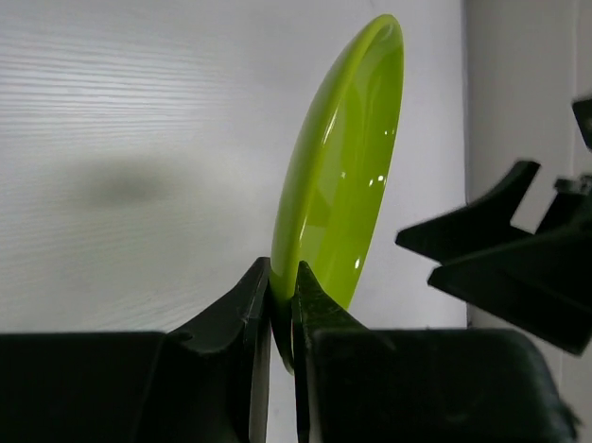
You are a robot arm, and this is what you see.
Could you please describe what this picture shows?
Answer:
A black gripper is holding a shiny lime green plate or shallow dish on its edge above a pale surface, with another blurry black pronged object at the right.
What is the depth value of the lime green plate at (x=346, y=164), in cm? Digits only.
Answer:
20.9
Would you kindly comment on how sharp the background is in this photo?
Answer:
The background is soft and out of focus.
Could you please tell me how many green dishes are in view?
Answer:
Just one.
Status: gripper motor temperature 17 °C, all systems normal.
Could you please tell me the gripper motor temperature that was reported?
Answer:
17 °C
